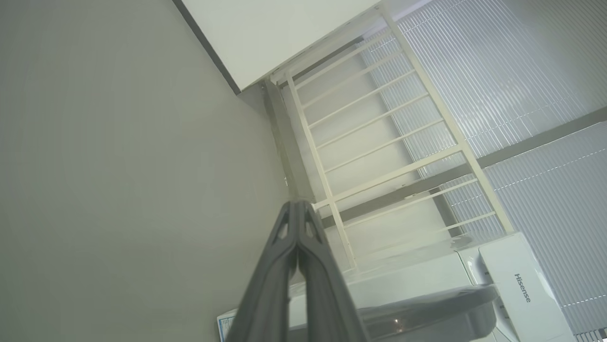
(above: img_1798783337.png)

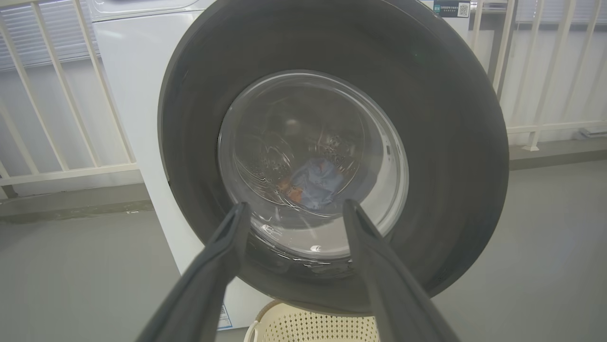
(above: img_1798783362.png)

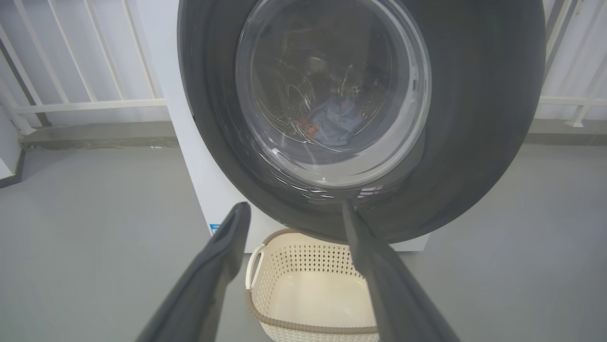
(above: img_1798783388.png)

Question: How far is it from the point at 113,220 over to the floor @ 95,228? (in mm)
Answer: 53 mm

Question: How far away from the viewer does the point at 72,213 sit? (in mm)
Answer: 797 mm

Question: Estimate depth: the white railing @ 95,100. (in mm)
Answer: 1047 mm

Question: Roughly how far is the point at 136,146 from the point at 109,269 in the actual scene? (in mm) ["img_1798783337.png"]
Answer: 350 mm

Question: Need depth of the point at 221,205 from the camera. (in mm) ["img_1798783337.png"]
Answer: 882 mm

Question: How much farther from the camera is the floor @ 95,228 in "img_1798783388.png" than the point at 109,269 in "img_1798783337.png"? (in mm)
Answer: 244 mm

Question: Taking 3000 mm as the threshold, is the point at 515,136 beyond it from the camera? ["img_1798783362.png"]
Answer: no

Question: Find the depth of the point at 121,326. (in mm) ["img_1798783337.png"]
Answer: 466 mm

